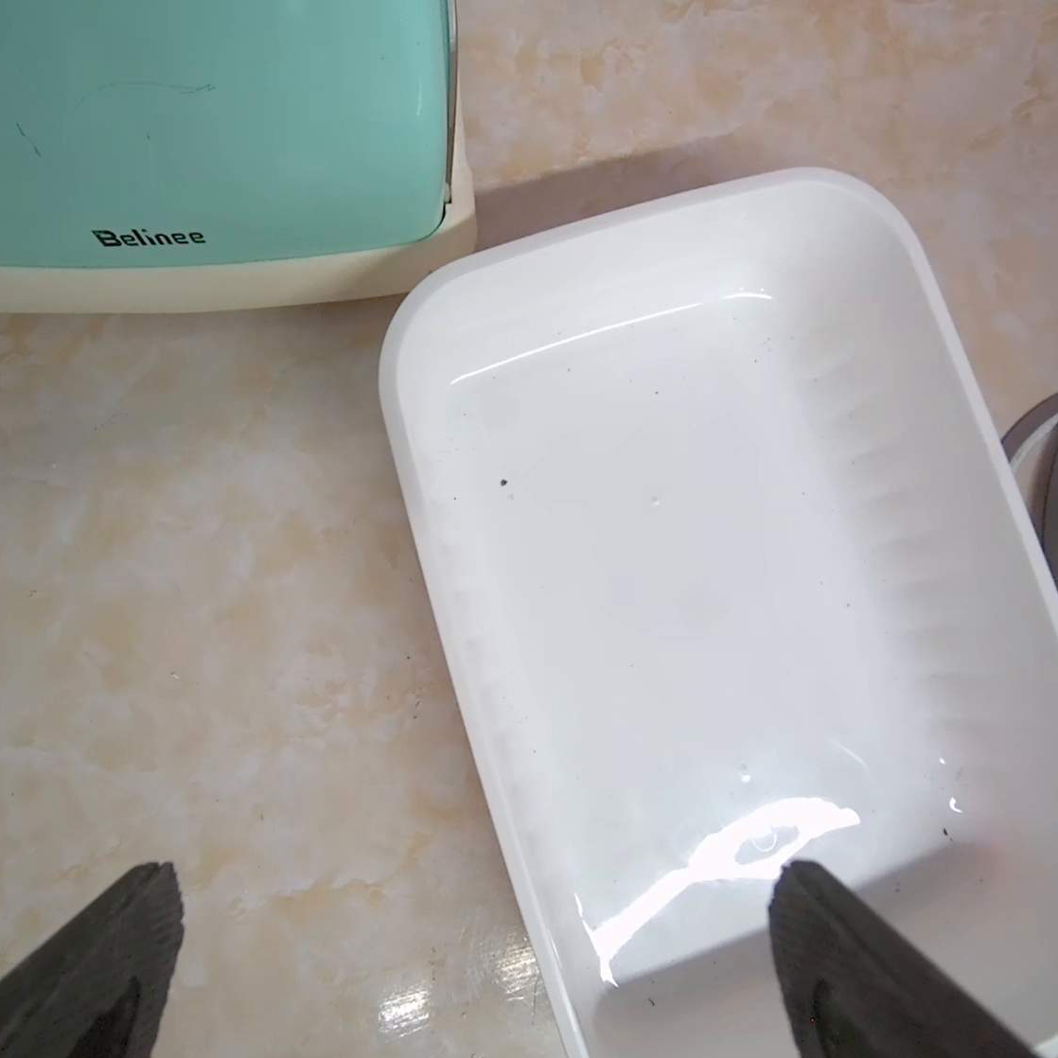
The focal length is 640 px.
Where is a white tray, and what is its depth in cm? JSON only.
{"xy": [682, 539], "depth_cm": 32.5}
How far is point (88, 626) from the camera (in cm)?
29.7
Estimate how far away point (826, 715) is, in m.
0.321
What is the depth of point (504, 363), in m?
0.324
